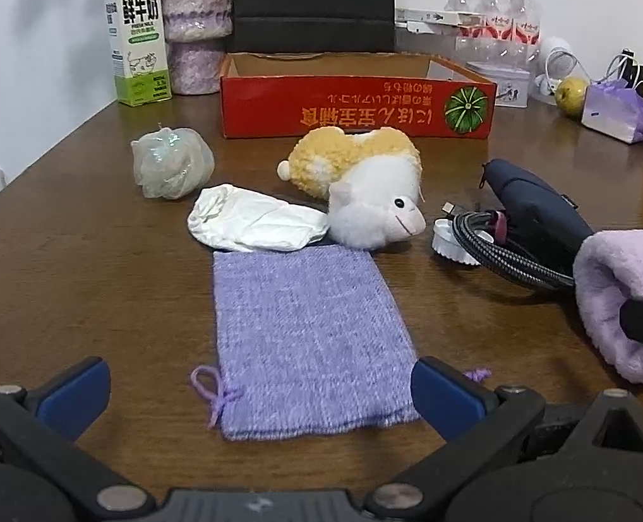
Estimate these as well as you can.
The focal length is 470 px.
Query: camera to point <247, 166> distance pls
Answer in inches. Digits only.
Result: 17.5
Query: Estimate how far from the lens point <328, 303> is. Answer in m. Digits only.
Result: 0.261
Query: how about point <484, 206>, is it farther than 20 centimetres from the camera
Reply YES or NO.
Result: YES
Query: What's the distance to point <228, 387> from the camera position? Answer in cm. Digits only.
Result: 20.0
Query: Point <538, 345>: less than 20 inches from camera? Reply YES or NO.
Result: YES
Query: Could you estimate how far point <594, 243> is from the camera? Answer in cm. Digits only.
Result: 24.0
